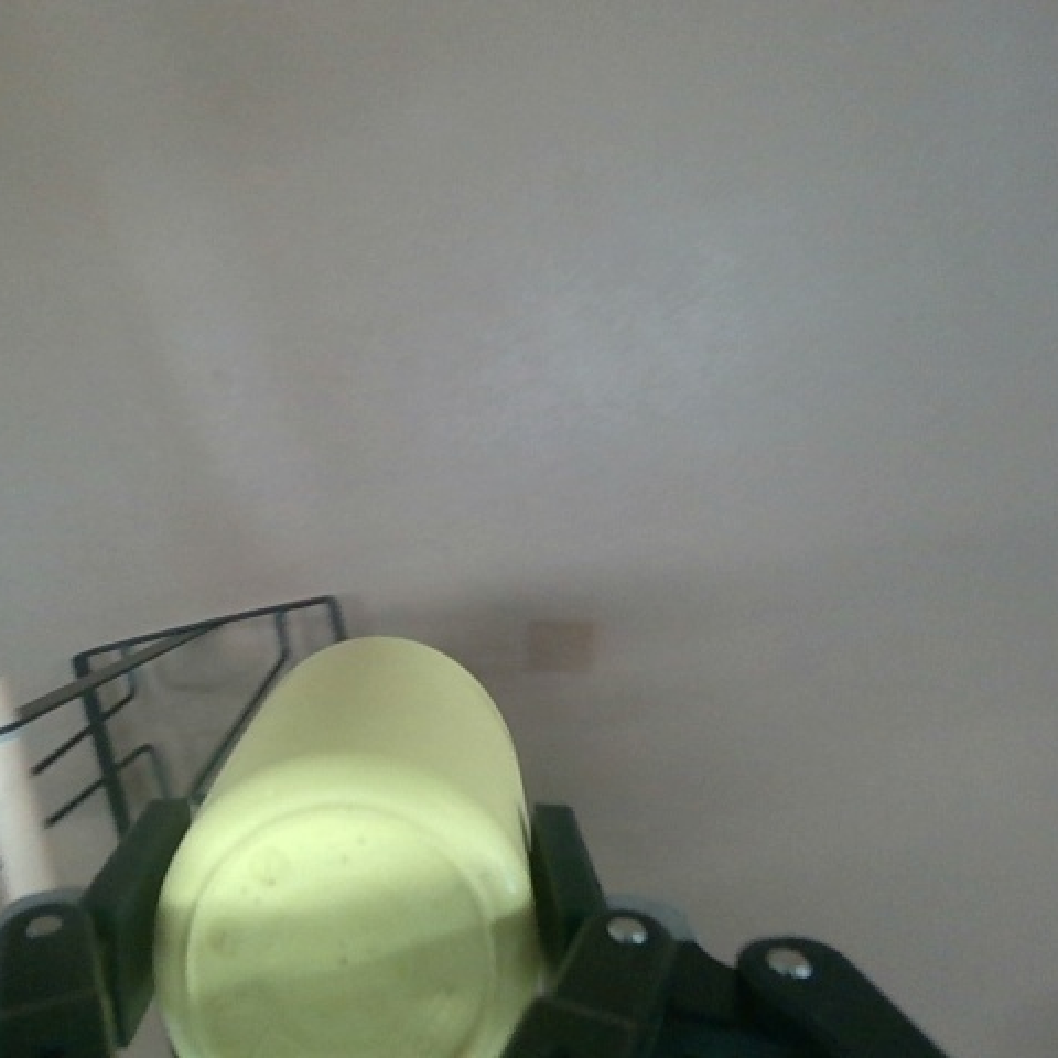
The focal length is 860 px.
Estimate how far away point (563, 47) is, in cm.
37.2
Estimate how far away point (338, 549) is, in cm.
39.8
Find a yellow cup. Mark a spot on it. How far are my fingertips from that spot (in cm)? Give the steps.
Where the fingertips would meet: pixel (365, 843), depth ≈ 16.4 cm
Yellow cup: pixel (344, 909), depth ≈ 12.1 cm
Ahead = object depth − fingertip depth = 12.1 − 16.4 = -4.3 cm
Right of the fingertips ≈ 0.0 cm
Down from the fingertips ≈ -0.6 cm
Distance = √(ahead² + right² + down²) = √((-4.3)² + 0.0² + (-0.6)²) = 4.3 cm
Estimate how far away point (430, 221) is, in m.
0.384
